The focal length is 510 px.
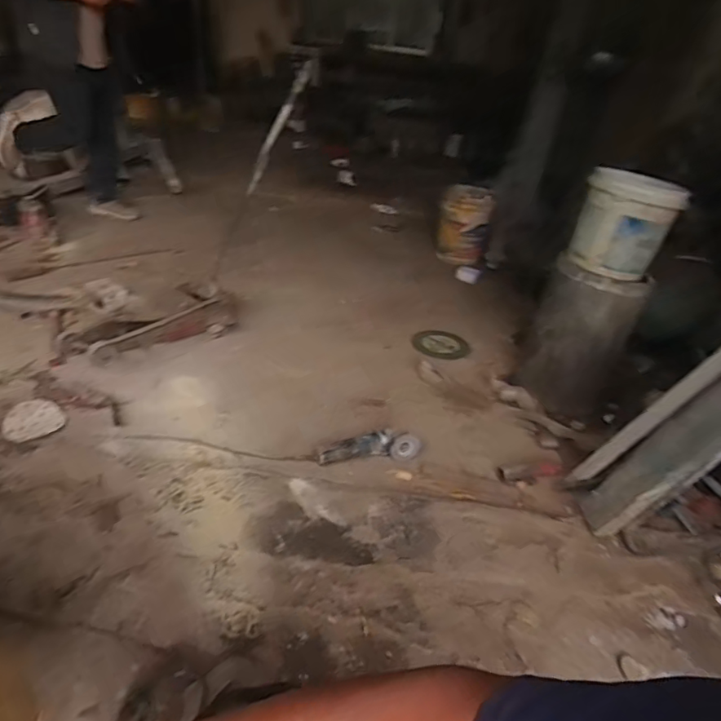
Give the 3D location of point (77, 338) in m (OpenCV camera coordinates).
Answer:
(-0.934, -0.074, 1.682)

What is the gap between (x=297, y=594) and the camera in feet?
3.45

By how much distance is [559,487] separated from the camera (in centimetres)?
141.0

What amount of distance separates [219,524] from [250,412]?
0.48 m

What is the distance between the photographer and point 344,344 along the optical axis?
1.85 metres

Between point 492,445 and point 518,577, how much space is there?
0.39 meters

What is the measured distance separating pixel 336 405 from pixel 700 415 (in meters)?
0.96

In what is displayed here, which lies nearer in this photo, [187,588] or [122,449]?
[187,588]

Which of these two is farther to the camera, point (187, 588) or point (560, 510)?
point (560, 510)

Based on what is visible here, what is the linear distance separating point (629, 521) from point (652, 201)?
0.83m

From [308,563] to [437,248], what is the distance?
2.08 metres

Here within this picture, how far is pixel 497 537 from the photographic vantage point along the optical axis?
1222 millimetres

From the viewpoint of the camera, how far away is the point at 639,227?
139.9cm

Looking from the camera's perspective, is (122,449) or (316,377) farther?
(316,377)

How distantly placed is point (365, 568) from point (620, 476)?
2.339 feet

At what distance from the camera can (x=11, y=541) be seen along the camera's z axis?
1080 millimetres

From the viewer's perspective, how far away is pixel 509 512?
4.191 ft

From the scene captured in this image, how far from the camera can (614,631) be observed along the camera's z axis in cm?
108.0

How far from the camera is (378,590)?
1.08 m

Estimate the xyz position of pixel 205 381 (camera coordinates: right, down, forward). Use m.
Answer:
(-0.512, 0.069, 1.691)

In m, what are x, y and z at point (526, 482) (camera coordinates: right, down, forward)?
(0.463, 0.340, 1.423)

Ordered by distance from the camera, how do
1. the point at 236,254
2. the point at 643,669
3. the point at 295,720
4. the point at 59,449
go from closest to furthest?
the point at 295,720 < the point at 643,669 < the point at 59,449 < the point at 236,254

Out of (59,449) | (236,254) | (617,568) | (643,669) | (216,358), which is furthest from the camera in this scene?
(236,254)
